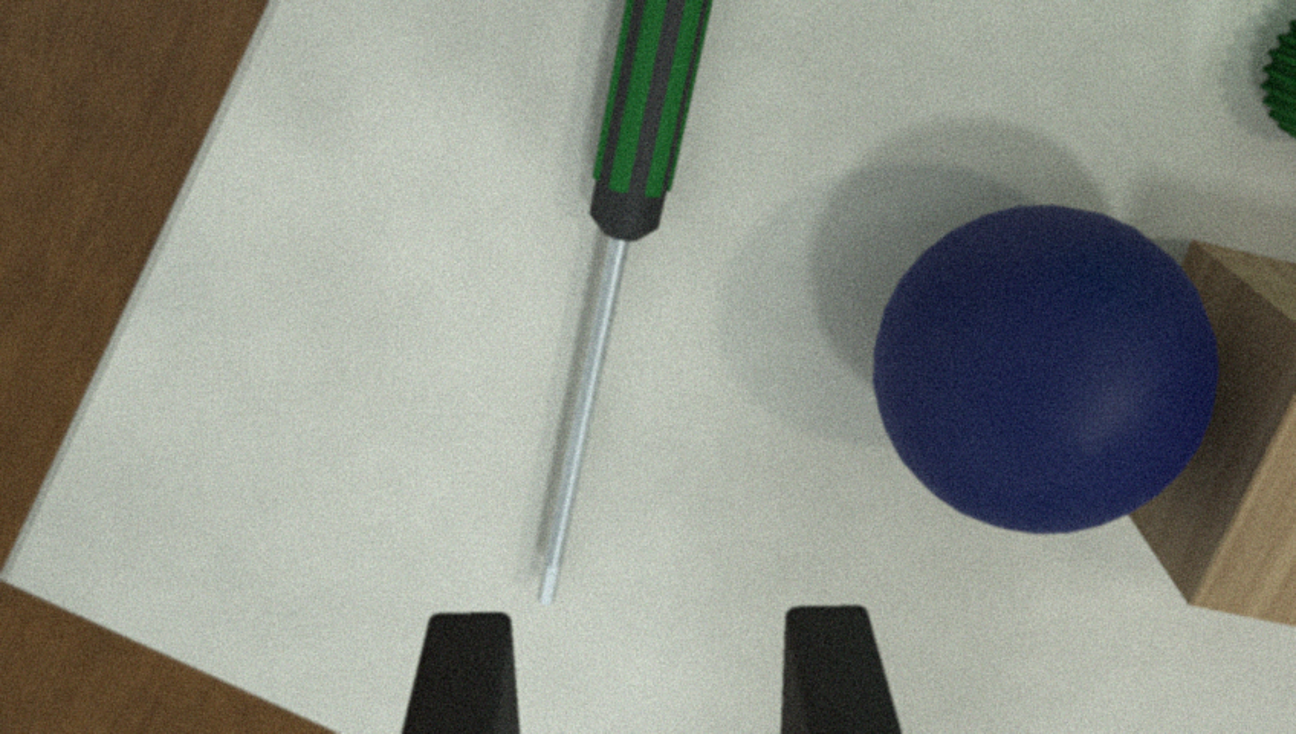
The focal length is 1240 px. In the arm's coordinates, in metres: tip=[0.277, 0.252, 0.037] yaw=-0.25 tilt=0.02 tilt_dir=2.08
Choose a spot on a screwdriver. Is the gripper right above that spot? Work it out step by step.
Screwdriver: at (628, 199)
Where the gripper would land: (649, 267)
Gap right in the picture ≈ -0.003 m
Gap up in the picture ≈ 0.018 m
Picture right, in the arm's axes = (cos(yaw), sin(yaw)) = (cos(-0.25), sin(-0.25)) = (0.969, -0.247)
Picture up, in the arm's axes = (-sin(yaw), cos(yaw)) = (0.247, 0.969)
Move = gap right · picture right + gap up · picture up = -0.003 · (0.969, -0.247) + 0.018 · (0.247, 0.969) = (0.002, 0.018) m
New position = tip + move = (0.277, 0.252) + (0.002, 0.018) = (0.279, 0.270) m
Length of the move = √(0.002² + 0.018²) = 0.018 m
Lined up (within 0.02 m)? 0.018 < 0.02, so yes
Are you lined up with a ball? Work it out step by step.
Ball: at (1046, 369)
Where the gripper would land: (649, 267)
Gap right in the picture ≈ 0.061 m
Gap up in the picture ≈ 0.002 m
Picture right, in the arm's axes = (cos(yaw), sin(yaw)) = (cos(-0.25), sin(-0.25)) = (0.969, -0.247)
Picture up, in the arm's axes = (-sin(yaw), cos(yaw)) = (0.247, 0.969)
Move = gap right · picture right + gap up · picture up = 0.061 · (0.969, -0.247) + 0.002 · (0.247, 0.969) = (0.060, -0.013) m
New position = tip + move = (0.277, 0.252) + (0.060, -0.013) = (0.337, 0.239) m
Length of the move = √(0.060² + (-0.013)²) = 0.061 m
Lined up (within 0.02 m)? 0.061 ≥ 0.02, so no
